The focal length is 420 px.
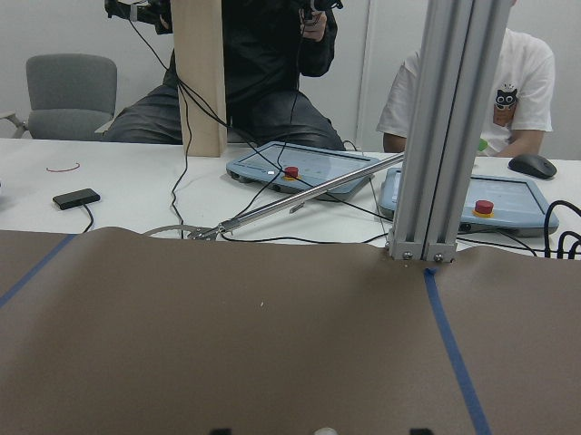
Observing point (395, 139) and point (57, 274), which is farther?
point (395, 139)

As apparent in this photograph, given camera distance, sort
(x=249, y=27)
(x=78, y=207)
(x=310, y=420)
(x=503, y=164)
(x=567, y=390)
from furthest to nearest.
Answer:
(x=249, y=27) > (x=503, y=164) > (x=78, y=207) > (x=567, y=390) > (x=310, y=420)

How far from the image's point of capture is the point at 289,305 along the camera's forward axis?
38.6 cm

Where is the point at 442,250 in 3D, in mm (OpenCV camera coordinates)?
(159, 33, 440)

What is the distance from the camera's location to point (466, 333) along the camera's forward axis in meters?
0.36

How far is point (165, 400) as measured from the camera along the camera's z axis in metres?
0.29

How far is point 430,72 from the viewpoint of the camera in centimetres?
36.6

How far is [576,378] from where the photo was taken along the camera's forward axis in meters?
0.32

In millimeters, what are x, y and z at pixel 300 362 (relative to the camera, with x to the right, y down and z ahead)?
(8, 111, 325)

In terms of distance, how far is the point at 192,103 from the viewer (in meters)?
1.03

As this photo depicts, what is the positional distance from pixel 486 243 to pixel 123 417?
609 millimetres

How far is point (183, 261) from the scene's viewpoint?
1.477 ft

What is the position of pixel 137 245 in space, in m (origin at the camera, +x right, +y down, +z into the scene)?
(-0.173, 0.029, 0.478)

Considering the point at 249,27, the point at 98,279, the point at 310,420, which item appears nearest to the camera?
the point at 310,420

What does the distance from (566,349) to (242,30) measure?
1.21m

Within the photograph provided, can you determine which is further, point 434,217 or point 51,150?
point 51,150

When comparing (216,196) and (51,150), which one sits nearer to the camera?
(216,196)

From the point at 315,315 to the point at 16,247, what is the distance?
34.5 centimetres

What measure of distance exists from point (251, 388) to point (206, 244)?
21.3 cm

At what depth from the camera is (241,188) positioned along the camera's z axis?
0.90 meters

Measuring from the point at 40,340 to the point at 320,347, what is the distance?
8.97 inches

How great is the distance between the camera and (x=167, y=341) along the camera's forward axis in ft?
1.13

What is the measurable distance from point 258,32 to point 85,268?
3.451 feet
